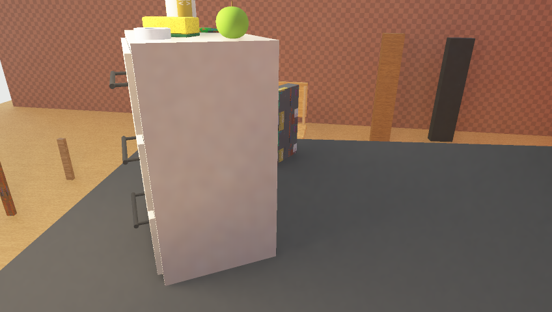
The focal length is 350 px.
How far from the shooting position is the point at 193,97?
640 millimetres

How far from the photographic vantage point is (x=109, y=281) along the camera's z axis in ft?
2.545

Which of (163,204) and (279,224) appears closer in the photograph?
(163,204)

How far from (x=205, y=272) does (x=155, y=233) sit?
5.98 inches

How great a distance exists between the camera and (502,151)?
1543 mm

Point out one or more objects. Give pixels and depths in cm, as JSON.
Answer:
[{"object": "sponge", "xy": [175, 24], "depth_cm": 70.2}]

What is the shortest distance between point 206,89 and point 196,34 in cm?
17.5

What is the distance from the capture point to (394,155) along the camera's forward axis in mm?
1480

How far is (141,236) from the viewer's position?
930 millimetres

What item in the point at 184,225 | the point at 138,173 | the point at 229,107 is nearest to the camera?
the point at 229,107

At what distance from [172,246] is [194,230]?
0.058 meters

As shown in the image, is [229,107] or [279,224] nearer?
[229,107]

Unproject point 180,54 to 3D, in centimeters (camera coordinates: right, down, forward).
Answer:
(-16.7, -17.7, 60.4)

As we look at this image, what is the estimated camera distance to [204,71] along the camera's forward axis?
631 millimetres

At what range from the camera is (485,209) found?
108.1cm

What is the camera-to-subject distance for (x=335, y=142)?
1.618 metres

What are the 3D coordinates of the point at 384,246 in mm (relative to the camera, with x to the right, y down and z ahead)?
(283, 237, 904)

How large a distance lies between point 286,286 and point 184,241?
0.804ft
